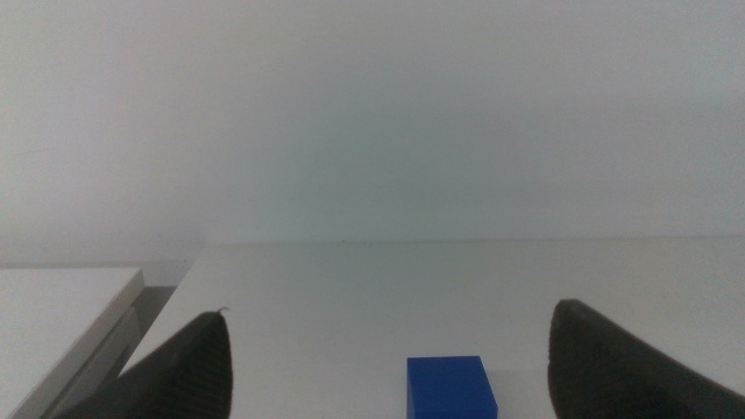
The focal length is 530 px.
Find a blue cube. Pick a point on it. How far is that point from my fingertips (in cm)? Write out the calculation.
Where the fingertips would meet: pixel (389, 347), depth ≈ 11.9 cm
Blue cube: pixel (449, 385), depth ≈ 33.8 cm
Forward = object depth − fingertip depth = 33.8 − 11.9 = 21.9 cm
Right of the fingertips ≈ 4.6 cm
Down from the fingertips ≈ 8.2 cm
Straight-line distance = √(forward² + right² + down²) = √(21.9² + 4.6² + 8.2²) = 23.8 cm
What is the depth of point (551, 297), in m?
0.533
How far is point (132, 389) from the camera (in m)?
0.085
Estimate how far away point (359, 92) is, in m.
0.587
